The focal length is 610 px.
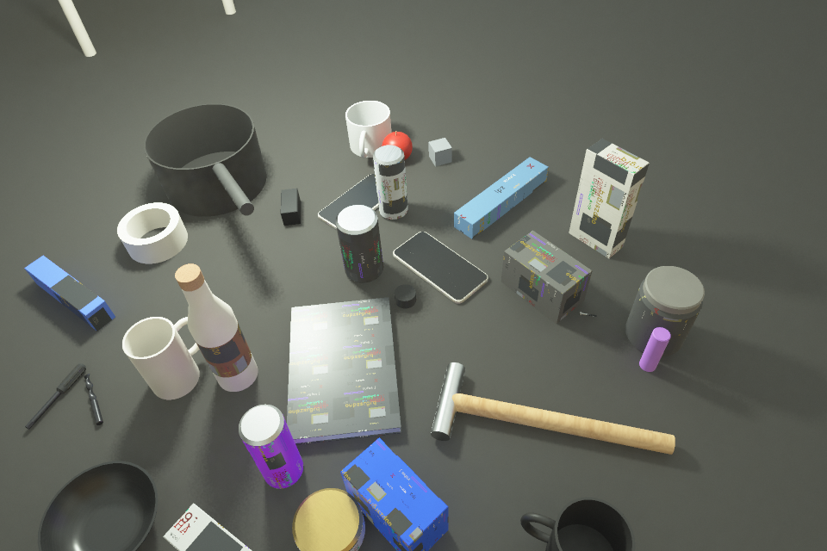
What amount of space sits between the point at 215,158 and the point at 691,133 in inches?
38.33

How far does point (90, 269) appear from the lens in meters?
1.06

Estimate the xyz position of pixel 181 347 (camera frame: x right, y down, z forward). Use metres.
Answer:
(-0.324, 0.100, 0.847)

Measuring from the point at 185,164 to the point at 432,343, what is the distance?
668 millimetres

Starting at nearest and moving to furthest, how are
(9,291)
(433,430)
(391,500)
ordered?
(391,500)
(433,430)
(9,291)

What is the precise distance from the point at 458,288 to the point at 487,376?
0.16m

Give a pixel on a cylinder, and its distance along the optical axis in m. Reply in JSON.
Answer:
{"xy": [655, 349], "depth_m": 0.837}

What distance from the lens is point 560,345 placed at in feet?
3.00

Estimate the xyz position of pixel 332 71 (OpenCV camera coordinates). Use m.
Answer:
(-0.193, -0.487, 1.452)

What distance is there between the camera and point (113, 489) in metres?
0.79

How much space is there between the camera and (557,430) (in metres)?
0.81

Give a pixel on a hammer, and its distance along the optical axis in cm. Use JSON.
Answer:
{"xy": [536, 417], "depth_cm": 81.4}

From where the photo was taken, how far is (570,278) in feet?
2.96

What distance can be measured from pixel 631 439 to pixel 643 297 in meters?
0.19

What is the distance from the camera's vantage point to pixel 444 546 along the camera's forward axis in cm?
73.5

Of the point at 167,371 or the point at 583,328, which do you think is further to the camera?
the point at 583,328

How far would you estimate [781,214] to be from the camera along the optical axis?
1.07 meters

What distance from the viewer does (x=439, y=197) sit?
1.14 meters

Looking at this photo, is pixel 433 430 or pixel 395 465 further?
pixel 433 430
